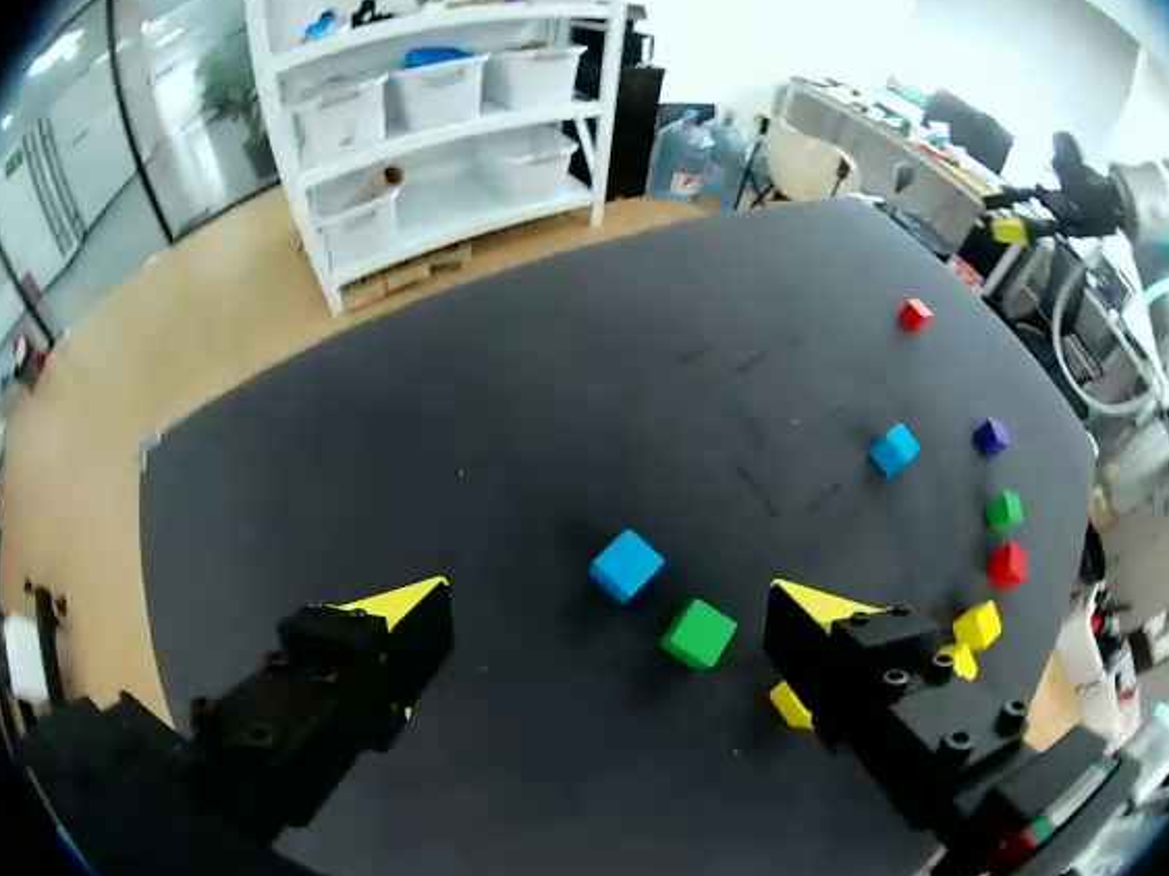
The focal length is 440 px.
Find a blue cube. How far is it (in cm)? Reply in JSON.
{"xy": [626, 563], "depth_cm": 23.9}
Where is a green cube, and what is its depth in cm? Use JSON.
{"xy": [700, 634], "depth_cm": 22.1}
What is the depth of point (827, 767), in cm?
19.6
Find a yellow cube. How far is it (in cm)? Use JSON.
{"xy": [779, 698], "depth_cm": 22.0}
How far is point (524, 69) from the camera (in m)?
1.039
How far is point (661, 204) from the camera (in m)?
1.886
